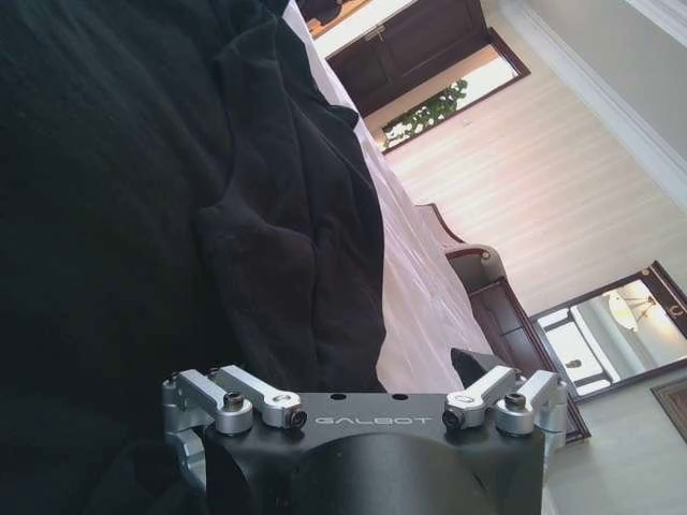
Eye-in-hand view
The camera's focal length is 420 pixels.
**Would you say the surface at (329, 88) is behind the surface at (467, 43), depth-wise, from the camera's view? Yes or no?**
no

**Find the black cloth and give the pixel.**
(161, 193)

